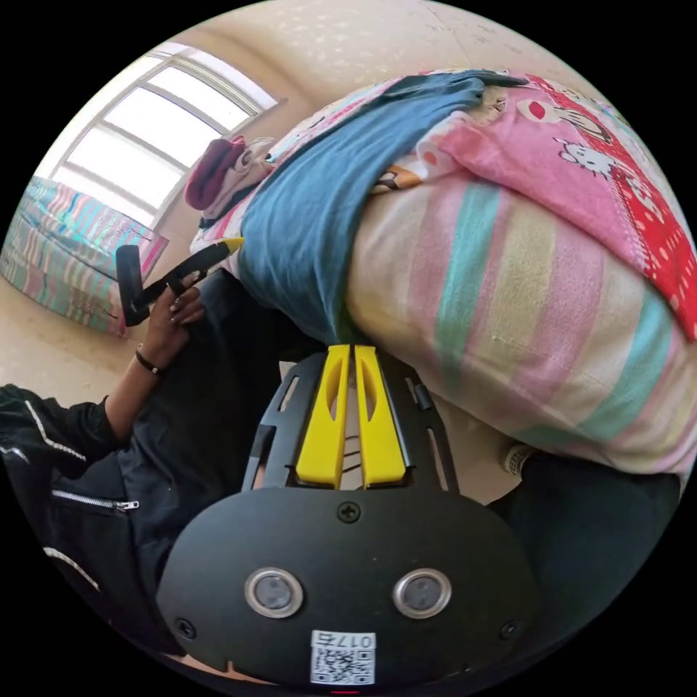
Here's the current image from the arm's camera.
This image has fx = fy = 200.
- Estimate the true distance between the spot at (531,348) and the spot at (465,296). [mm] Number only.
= 47
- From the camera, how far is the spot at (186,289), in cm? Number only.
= 25.7
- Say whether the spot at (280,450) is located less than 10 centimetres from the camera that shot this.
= Yes
